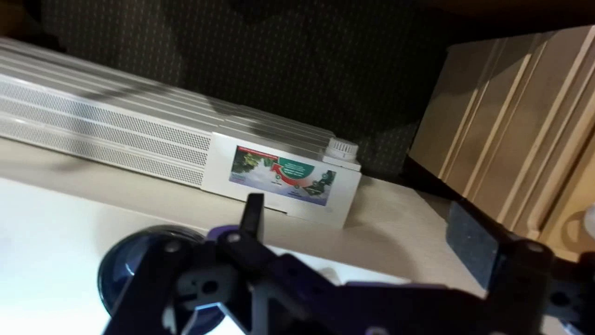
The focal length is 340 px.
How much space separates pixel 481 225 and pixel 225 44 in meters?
1.196

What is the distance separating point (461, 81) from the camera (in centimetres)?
103.5

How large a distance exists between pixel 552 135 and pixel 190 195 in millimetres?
676

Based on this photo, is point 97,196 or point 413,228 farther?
point 413,228

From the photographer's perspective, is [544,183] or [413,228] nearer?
[544,183]

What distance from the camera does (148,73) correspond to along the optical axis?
1.212 meters

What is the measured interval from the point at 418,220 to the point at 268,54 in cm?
74.9

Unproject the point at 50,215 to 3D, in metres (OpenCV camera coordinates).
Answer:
(-0.371, 0.070, 0.512)

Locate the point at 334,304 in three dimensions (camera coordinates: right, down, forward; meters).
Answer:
(0.008, 0.031, 0.078)

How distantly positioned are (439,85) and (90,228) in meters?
1.119

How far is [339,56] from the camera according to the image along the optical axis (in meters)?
1.206

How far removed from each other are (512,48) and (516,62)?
56 mm

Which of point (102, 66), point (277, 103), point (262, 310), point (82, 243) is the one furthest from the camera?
point (277, 103)

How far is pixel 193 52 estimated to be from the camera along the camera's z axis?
1.197 meters

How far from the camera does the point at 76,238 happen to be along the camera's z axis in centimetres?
52.2

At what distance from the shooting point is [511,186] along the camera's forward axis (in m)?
0.687

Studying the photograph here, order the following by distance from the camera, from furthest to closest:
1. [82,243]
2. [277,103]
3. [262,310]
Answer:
1. [277,103]
2. [82,243]
3. [262,310]

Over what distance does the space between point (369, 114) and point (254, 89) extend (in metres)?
0.431

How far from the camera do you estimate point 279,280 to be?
8.7 cm

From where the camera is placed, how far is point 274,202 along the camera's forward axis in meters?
0.689

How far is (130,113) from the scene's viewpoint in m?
0.641

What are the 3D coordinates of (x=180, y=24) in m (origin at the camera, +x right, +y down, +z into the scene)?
(-0.401, -0.495, 1.170)

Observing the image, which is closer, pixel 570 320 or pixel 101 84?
pixel 570 320
